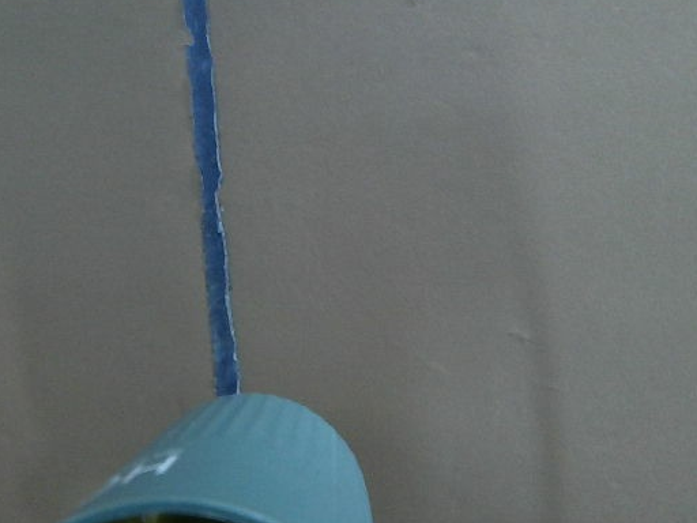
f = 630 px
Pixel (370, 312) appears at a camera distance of 9 inches.
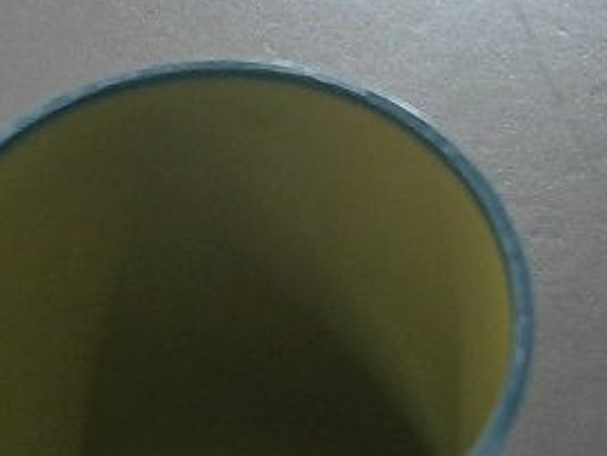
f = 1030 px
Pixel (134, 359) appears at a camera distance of 8 inches.
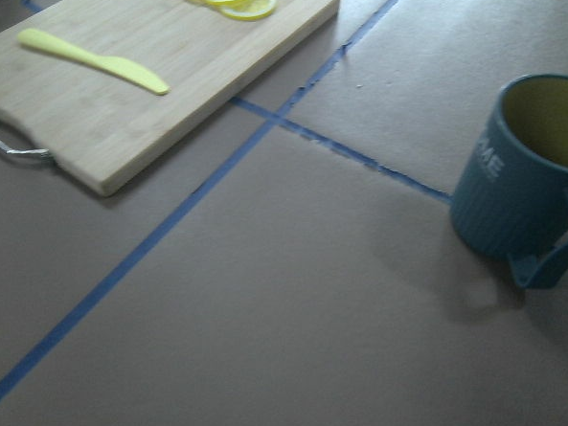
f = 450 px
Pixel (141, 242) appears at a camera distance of 12 inches.
